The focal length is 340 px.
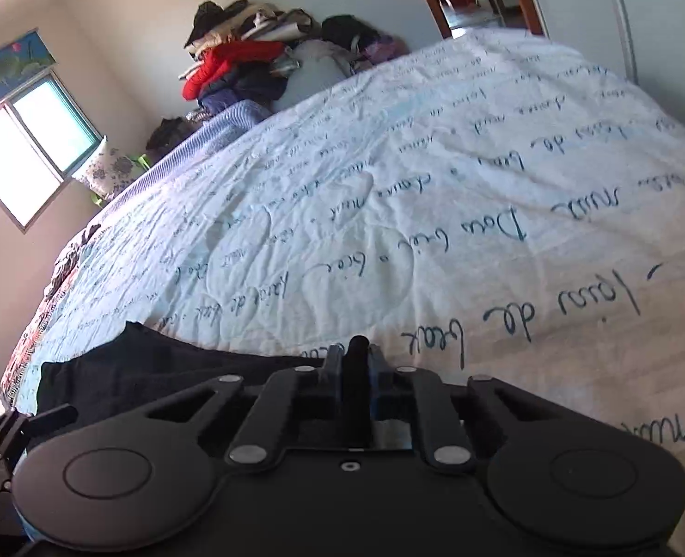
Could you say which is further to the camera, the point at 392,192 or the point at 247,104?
the point at 247,104

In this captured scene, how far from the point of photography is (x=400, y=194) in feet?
0.815

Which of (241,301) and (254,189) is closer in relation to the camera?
(241,301)

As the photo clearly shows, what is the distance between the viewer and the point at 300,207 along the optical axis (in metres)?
0.318

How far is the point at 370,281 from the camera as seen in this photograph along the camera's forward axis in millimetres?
207

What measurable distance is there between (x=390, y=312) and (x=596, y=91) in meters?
0.264

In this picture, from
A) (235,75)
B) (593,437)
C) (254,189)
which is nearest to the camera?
(593,437)

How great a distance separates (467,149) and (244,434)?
251mm

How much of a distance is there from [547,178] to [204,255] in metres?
0.335

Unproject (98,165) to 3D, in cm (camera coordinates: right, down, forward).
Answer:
(-182.1, -83.8, 201.7)

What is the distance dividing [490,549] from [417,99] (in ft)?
1.372

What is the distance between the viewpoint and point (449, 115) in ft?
0.967

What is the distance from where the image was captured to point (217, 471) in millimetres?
52

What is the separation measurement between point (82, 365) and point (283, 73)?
1.975 m

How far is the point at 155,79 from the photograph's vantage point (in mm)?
2372

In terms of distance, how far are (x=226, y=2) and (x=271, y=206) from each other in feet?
8.539

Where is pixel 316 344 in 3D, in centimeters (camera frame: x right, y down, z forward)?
(-1.5, 3.8, 19.6)

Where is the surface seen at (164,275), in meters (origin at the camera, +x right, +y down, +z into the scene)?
(-0.223, -0.004, 0.395)

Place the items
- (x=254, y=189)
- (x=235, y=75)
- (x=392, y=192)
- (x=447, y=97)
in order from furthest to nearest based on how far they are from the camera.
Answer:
(x=235, y=75) → (x=254, y=189) → (x=447, y=97) → (x=392, y=192)

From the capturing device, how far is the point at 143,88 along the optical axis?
8.008 feet

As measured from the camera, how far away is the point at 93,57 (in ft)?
7.062

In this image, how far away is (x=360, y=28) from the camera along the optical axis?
1847mm

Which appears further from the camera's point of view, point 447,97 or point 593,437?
point 447,97
